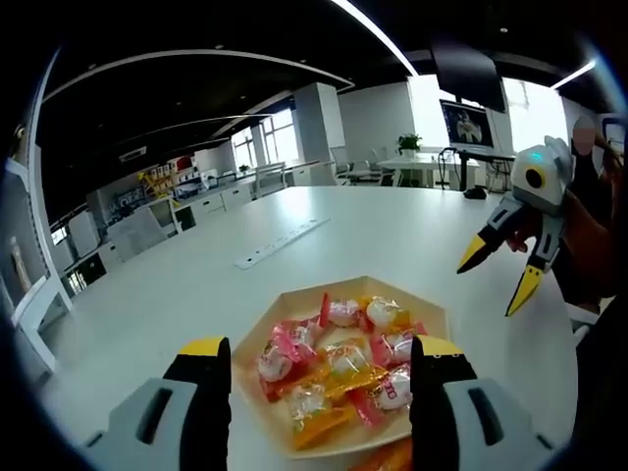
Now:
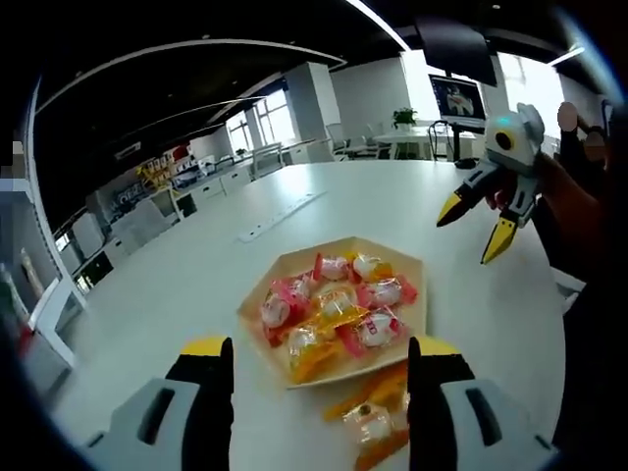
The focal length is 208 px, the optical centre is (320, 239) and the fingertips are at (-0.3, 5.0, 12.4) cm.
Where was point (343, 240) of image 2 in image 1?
[354, 280]
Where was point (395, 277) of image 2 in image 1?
[414, 326]
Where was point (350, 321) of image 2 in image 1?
[365, 383]
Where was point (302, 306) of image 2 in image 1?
[306, 360]
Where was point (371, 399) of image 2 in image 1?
[385, 467]
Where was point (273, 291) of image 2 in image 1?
[273, 344]
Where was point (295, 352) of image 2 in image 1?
[299, 417]
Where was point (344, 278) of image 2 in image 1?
[355, 325]
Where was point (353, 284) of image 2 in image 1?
[366, 333]
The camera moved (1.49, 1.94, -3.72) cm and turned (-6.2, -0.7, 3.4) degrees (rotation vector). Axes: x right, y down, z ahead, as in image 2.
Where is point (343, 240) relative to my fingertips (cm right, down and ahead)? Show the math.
Same point in image 1: (354, 280)
Lens distortion: small
With the camera's turn undone = (354, 280) rotated by (6.2, 0.7, -3.4) degrees = (358, 255)
Shift in x = 358 - 343 = 15 px
Pixels from centre = 358 - 320 = 38 px
Depth = (focal length * move right - pixels from centre * move ahead) / shift = (208 * 1.49 - 38 * (-3.72)) / 15 = (309.92 - (-141.36)) / 15 = 451.28 / 15 = 30.1 cm
Right of the camera ~ 3.5 cm
Down from the camera ~ 0.2 cm
From the fingertips = (right, down, depth) - fingertips = (3.5, 0.2, 30.1) - (-0.3, 5.0, 12.4) = (3.8, -4.8, 17.7) cm
Would the fingertips close on that exact spot? no
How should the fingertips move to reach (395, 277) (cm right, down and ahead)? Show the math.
Same point in image 1: (414, 326)
Lens distortion: too large to triangulate
Depth ~ 22.7 cm
Right of the camera ~ 8.8 cm
Down from the camera ~ 4.4 cm
From the fingertips = (right, down, depth) - fingertips = (8.8, 4.4, 22.7) - (-0.3, 5.0, 12.4) = (9.1, -0.6, 10.3) cm
Would the fingertips close on that exact spot? no
